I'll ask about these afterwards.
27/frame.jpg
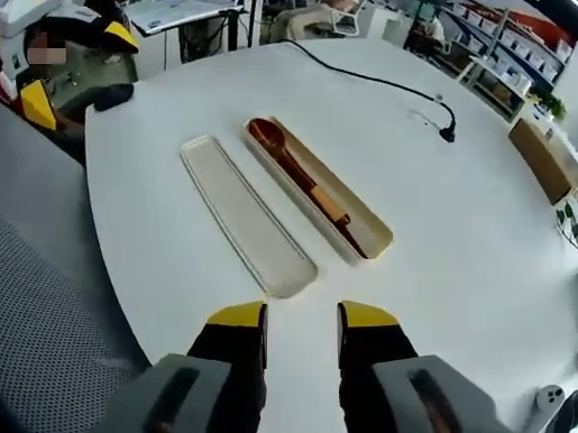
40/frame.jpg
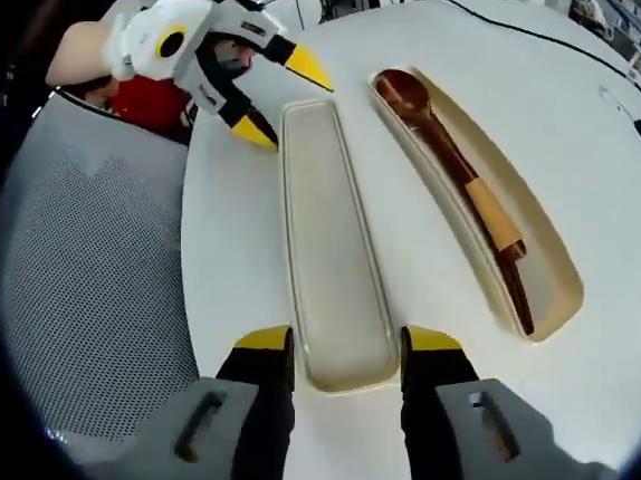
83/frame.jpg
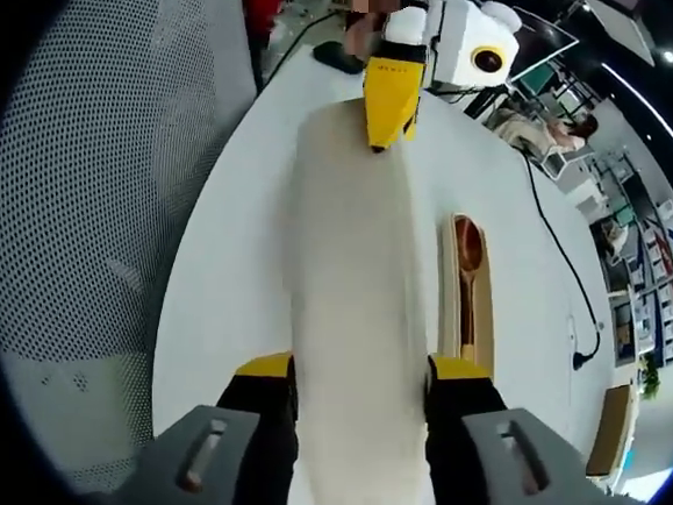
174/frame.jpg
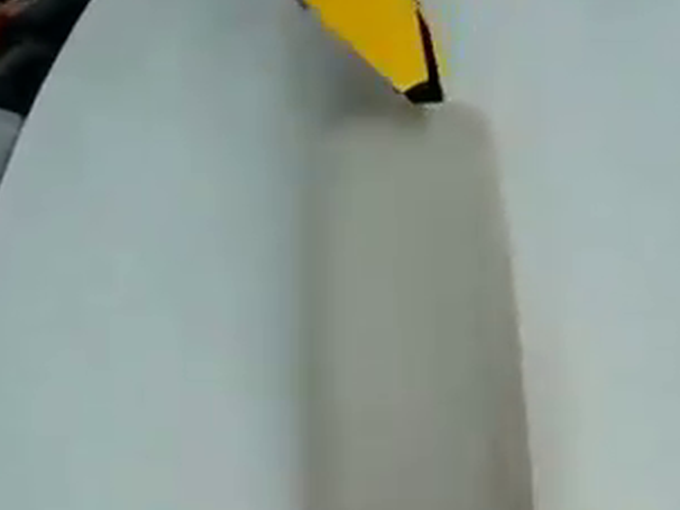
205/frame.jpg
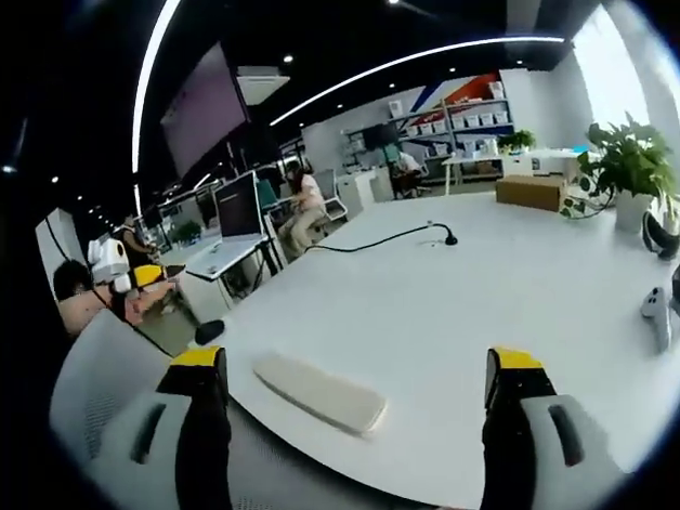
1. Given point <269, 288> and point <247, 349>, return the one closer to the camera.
point <247, 349>
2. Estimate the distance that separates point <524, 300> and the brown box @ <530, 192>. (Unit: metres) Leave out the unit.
0.579
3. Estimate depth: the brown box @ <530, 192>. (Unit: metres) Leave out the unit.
0.612
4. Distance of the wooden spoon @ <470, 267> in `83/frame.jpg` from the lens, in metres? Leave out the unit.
0.216
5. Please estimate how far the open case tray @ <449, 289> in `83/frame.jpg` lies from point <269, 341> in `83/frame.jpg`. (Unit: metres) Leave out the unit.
0.164
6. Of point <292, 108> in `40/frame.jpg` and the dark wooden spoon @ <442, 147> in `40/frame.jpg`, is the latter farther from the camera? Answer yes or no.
no
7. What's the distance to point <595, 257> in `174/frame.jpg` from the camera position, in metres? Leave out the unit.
0.146
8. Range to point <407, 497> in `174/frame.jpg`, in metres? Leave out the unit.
0.097
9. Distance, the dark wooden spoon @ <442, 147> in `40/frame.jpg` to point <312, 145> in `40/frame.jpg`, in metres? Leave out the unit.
0.105
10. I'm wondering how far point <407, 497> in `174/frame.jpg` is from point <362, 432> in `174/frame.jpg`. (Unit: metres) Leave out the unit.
0.019
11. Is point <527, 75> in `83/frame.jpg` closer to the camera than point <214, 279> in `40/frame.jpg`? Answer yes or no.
no
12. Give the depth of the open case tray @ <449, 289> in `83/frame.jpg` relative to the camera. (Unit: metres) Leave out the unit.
0.212
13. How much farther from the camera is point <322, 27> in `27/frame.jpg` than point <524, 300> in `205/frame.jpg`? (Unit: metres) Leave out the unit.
1.517
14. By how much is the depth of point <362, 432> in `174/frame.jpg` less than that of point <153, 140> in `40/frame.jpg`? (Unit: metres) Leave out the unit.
0.146
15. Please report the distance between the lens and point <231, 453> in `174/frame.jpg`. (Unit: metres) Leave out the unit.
0.146
